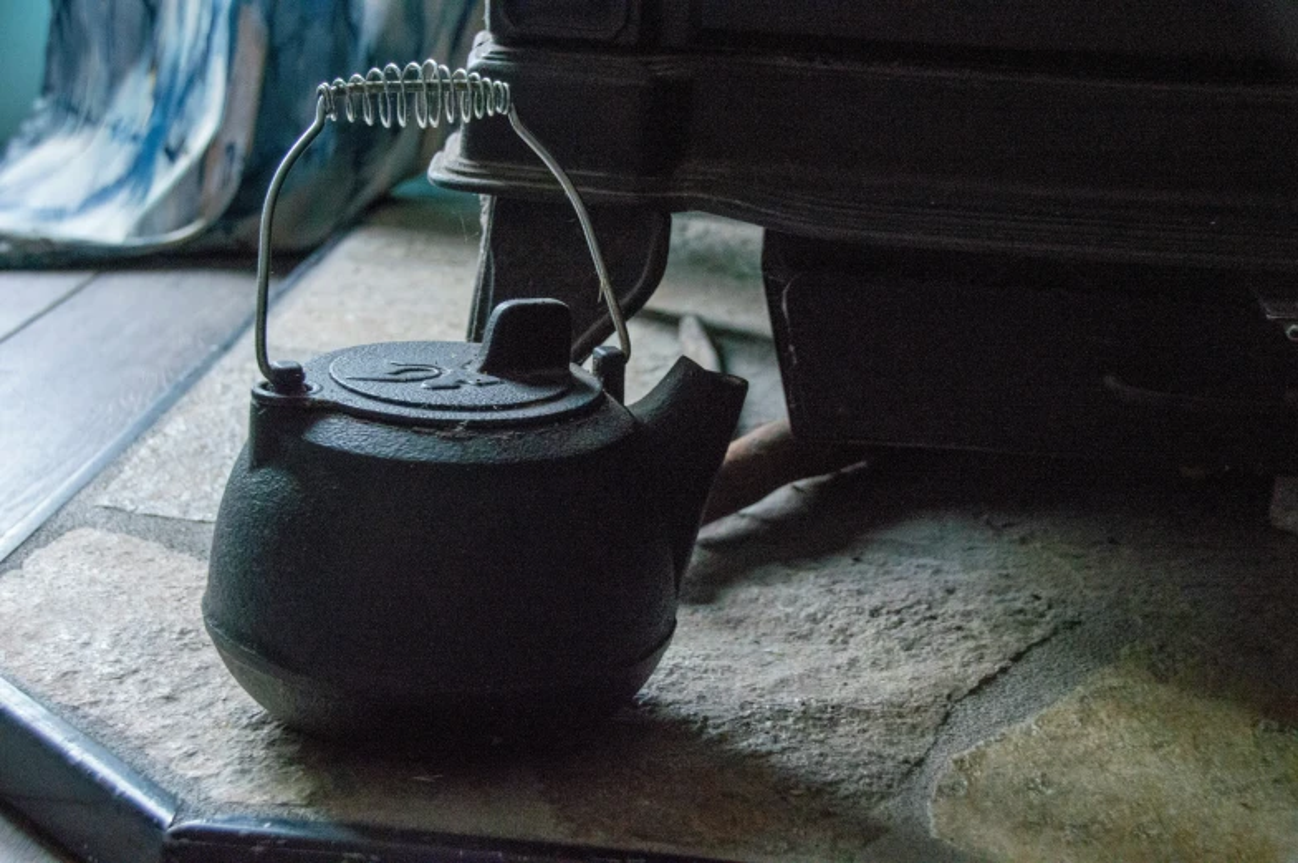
The z-distance from the camera to the kettle spout at (x=687, y=444) is 91 cm.
The stove leg at (x=567, y=262) appears at a camera distance of 102 cm.
The distance from the camera to the cast iron kettle at (x=457, y=525) is 82 cm.
The kettle lid at (x=462, y=373) appears at a camera distance of 88 cm.
The camera is separated from the round kettle base at (x=432, y=706) by 82 cm.
